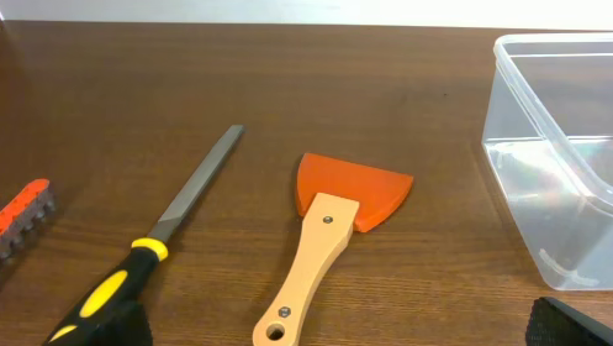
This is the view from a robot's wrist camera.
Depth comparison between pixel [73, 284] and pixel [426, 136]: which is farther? It's pixel [426, 136].
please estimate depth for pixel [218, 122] About 41.7 cm from the camera.
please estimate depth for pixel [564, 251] About 23.5 cm from the camera.
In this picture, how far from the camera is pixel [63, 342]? Estimated at 7.5 cm.
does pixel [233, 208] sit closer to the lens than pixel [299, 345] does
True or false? False
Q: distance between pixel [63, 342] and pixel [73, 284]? Looks like 24.0 cm.
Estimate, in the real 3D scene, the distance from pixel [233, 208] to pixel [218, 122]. 12.5 cm or so.
